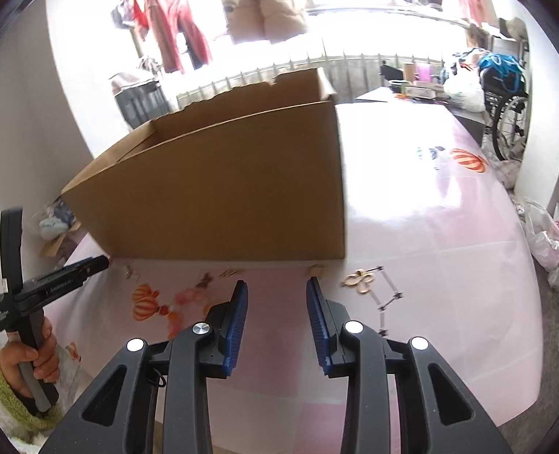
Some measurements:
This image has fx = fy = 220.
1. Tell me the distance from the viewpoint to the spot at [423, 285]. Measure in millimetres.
about 127 millimetres
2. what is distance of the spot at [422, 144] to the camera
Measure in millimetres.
about 262 millimetres
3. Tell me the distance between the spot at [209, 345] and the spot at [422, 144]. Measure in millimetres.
about 342 millimetres
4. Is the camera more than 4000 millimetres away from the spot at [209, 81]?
no
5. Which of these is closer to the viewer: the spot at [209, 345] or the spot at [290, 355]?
the spot at [209, 345]
